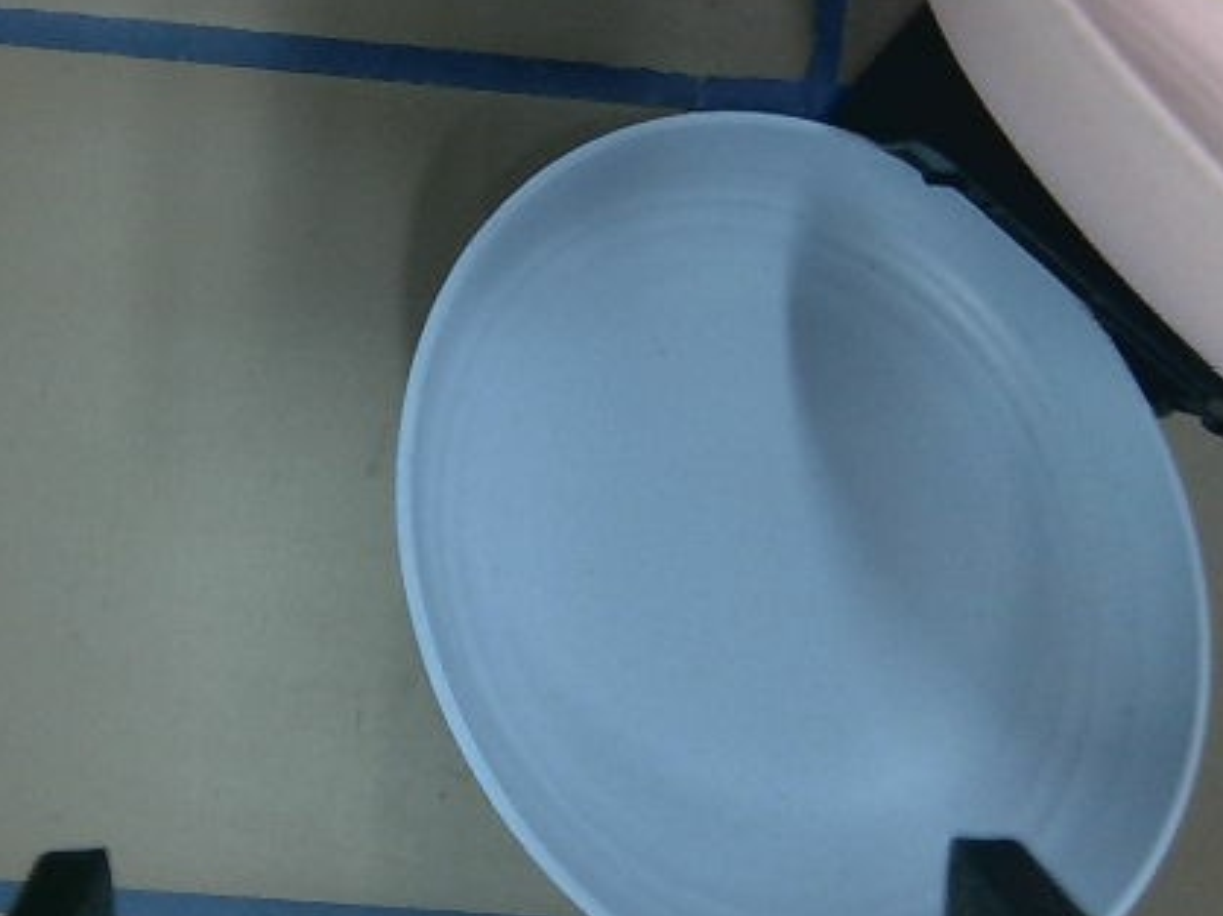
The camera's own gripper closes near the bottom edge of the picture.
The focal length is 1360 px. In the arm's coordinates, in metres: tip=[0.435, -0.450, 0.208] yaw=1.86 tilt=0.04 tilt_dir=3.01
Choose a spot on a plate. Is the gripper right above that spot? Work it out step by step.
Plate: pixel (800, 557)
Going straight down, the gripper lands at: (464, 599)
Gap right in the picture ≈ 0.086 m
Gap up in the picture ≈ 0.001 m
Picture right, in the arm's axes = (cos(yaw), sin(yaw)) = (cos(1.86), sin(1.86)) = (-0.285, 0.958)
Picture up, in the arm's axes = (-sin(yaw), cos(yaw)) = (-0.958, -0.285)
Move = gap right × picture right + gap up × picture up = 0.086 × (-0.285, 0.958) + 0.001 × (-0.958, -0.285) = (-0.025, 0.082) m
Target = tip + move = (0.435, -0.450) + (-0.025, 0.082) = (0.410, -0.368) m
Distance to move = √((-0.025)² + 0.082²) = 0.086 m
Lined up (within 0.02 m)? 0.086 ≥ 0.02, so no
